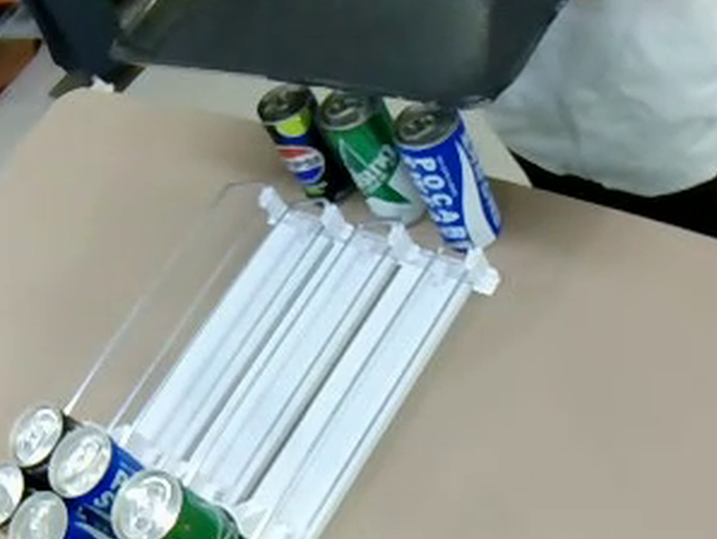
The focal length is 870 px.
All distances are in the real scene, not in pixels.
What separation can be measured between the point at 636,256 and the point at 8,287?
2.222ft

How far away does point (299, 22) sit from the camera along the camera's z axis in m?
0.641

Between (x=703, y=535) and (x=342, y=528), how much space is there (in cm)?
25.7

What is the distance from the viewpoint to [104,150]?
3.344ft

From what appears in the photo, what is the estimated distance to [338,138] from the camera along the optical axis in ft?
2.247

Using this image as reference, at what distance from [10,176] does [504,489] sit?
792mm

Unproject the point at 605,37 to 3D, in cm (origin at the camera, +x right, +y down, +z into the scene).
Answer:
(21.5, -21.0, 74.1)

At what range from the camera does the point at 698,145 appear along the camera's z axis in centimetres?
84.6

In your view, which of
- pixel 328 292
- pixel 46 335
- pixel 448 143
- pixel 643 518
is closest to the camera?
pixel 643 518

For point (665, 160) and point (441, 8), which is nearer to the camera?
point (441, 8)

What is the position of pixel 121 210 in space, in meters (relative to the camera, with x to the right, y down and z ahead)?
(-0.258, -0.069, 0.937)

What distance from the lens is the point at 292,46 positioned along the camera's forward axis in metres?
0.627

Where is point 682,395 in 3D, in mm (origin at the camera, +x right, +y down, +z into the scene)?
(226, 84, 578)

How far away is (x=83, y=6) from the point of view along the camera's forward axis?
2.493 metres

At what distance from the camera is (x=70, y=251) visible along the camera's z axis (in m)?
0.935

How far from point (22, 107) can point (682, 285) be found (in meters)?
2.712

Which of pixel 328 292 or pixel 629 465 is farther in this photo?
pixel 328 292

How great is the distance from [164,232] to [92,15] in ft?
6.273

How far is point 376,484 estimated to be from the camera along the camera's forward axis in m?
0.628

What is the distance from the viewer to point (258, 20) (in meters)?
0.663

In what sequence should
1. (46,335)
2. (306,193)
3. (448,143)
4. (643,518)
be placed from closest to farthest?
1. (643,518)
2. (448,143)
3. (306,193)
4. (46,335)

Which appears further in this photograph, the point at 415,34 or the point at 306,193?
the point at 306,193

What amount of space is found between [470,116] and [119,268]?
136.3 cm
